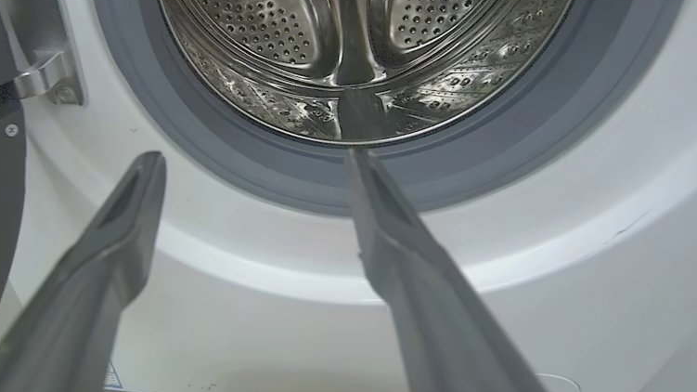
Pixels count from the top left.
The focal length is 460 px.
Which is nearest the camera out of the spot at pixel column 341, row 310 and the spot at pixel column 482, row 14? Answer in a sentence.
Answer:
The spot at pixel column 341, row 310 is closer to the camera.
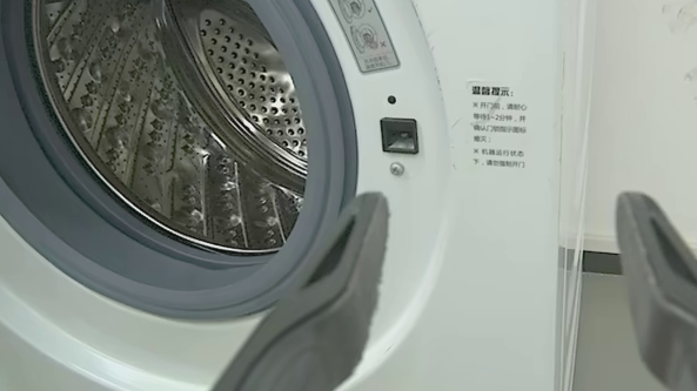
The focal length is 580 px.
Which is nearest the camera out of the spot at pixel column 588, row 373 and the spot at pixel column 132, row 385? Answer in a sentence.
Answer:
The spot at pixel column 132, row 385 is closer to the camera.
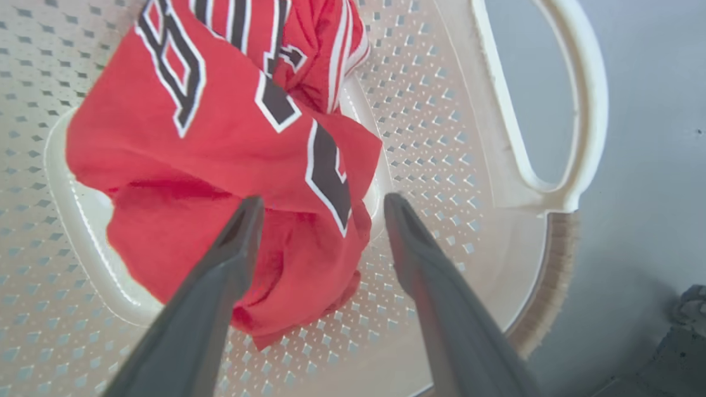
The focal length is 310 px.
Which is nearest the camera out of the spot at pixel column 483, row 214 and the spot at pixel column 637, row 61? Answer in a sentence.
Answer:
The spot at pixel column 483, row 214 is closer to the camera.
